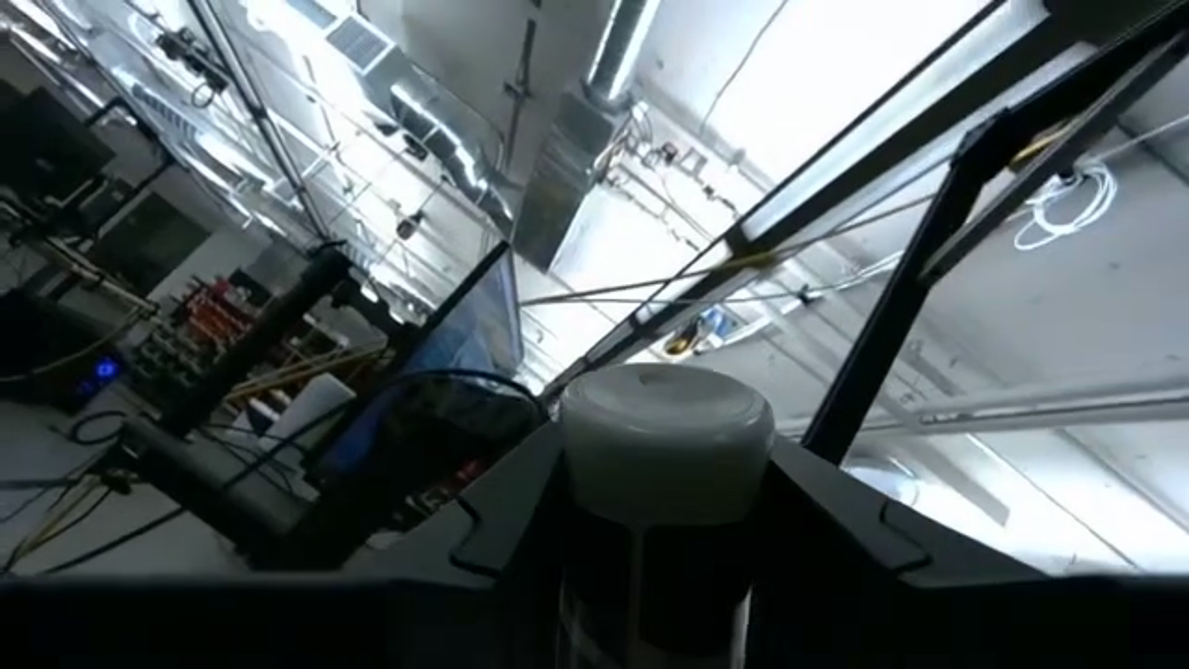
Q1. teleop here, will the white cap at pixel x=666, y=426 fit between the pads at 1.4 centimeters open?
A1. no

